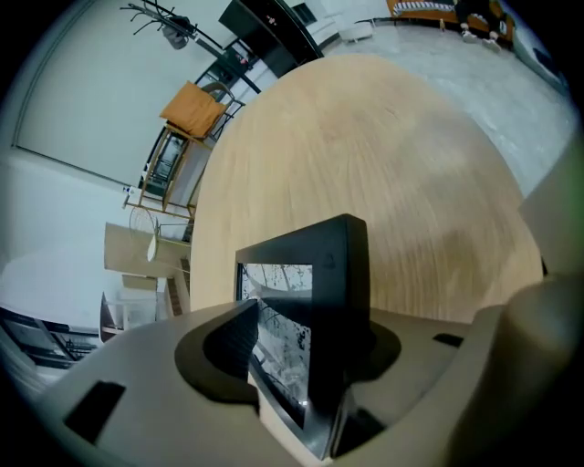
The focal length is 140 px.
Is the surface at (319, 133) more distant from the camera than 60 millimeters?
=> yes
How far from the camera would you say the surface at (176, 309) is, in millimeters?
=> 1135 millimeters
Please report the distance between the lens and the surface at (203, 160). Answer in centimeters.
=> 121.4 centimeters
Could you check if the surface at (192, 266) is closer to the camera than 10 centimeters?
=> no
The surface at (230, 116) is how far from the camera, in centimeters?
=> 93.0 centimeters
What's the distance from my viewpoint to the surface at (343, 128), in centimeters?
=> 13.0 centimeters
